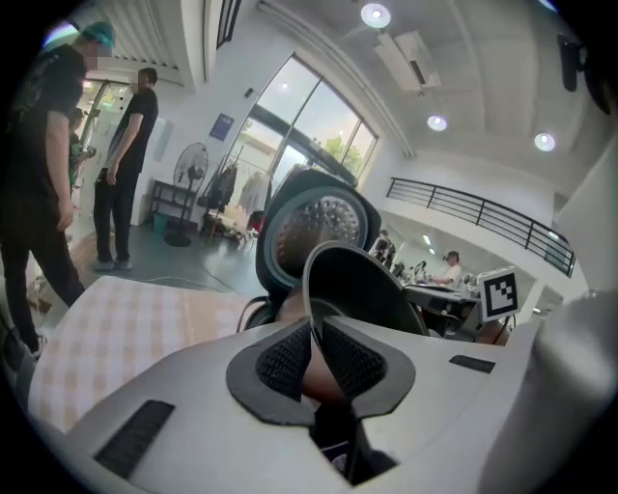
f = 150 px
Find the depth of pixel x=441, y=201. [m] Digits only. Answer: 3.56
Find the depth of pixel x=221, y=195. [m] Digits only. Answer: 2.15
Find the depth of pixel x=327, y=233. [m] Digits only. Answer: 0.29
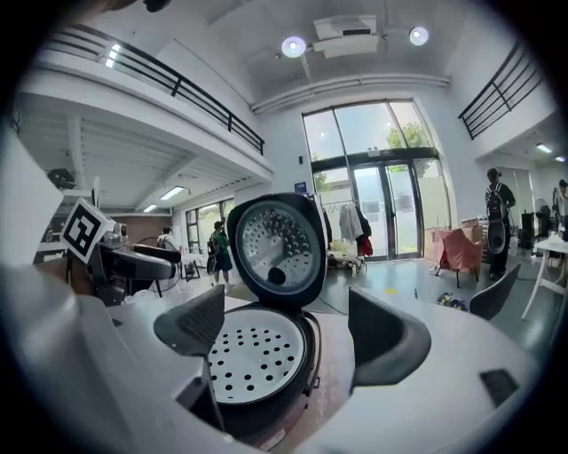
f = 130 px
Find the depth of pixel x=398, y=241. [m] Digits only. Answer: 2.68
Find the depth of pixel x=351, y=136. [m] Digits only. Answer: 3.00
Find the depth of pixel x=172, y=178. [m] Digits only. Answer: 2.41
